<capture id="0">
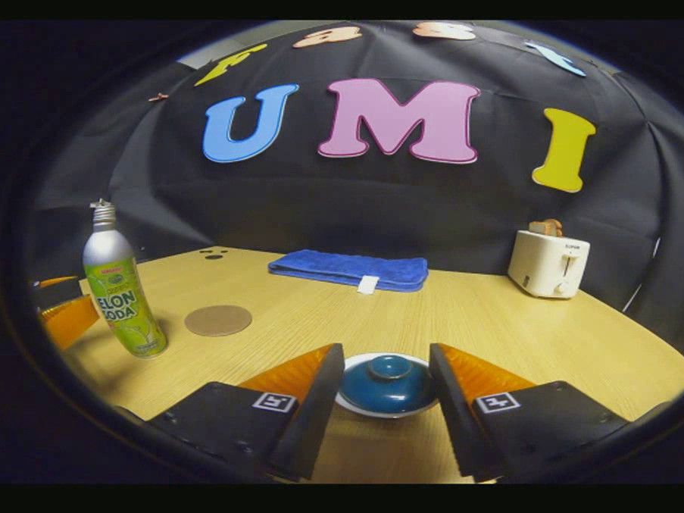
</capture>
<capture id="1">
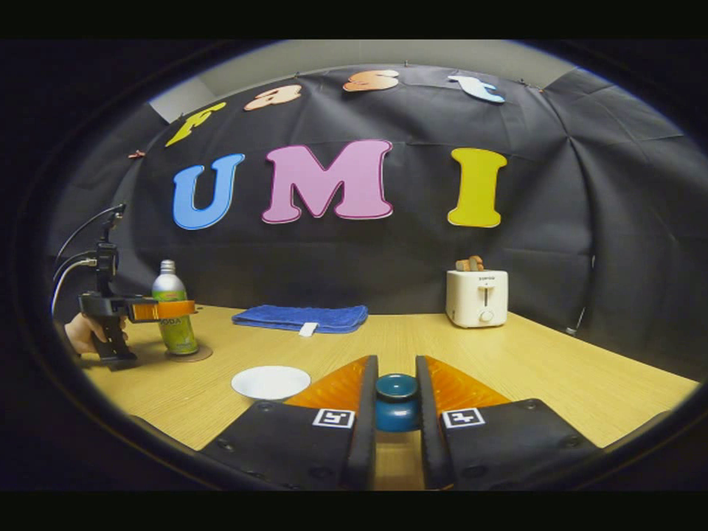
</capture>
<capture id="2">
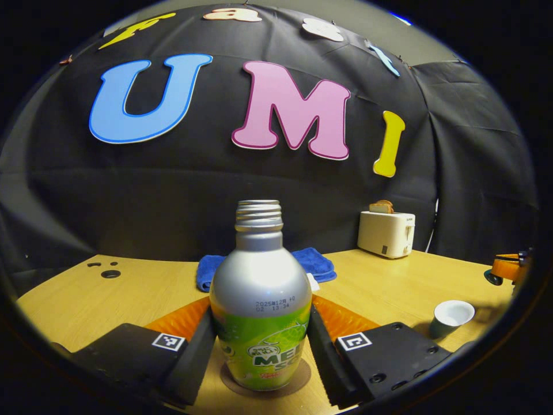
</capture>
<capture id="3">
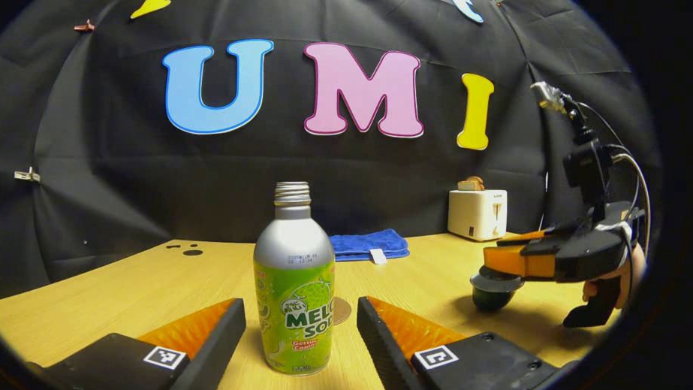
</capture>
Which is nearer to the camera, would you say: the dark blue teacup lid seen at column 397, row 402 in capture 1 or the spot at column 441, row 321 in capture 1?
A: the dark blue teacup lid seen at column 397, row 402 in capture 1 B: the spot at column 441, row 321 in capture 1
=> A
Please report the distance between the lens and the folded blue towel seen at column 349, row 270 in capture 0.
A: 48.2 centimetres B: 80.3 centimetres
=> A
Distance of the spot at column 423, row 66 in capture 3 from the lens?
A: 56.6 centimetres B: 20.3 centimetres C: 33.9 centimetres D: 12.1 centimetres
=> A
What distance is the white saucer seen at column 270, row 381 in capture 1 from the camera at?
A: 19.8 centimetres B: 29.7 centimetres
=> A
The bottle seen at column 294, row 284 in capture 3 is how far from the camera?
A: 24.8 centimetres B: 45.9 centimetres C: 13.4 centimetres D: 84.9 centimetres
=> C
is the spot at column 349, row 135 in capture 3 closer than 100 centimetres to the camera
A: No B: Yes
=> B
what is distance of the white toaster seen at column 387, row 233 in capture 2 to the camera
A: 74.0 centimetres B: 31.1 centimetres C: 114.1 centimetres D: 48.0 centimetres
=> D
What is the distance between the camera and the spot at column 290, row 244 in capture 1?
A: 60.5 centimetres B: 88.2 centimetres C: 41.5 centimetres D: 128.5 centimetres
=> A
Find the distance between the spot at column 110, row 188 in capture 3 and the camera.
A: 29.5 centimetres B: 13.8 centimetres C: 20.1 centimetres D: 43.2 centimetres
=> D
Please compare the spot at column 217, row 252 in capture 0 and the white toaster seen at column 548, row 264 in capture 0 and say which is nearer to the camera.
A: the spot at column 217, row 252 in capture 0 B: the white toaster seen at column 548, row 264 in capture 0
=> B
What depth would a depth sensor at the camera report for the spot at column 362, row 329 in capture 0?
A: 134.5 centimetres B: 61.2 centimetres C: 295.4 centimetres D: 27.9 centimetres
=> D
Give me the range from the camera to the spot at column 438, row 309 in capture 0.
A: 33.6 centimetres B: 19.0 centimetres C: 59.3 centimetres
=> A
